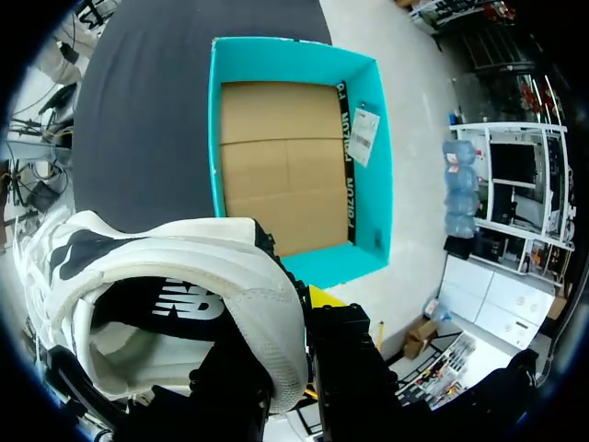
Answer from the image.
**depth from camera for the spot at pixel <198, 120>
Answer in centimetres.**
About 32.1 cm

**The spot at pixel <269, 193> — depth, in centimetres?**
About 39.2 cm

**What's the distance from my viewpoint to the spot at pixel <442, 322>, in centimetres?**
About 197.5 cm

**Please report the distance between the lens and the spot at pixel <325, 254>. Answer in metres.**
About 0.421 m

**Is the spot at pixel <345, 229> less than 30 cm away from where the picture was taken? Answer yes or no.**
No

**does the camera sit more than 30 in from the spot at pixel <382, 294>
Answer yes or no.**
Yes

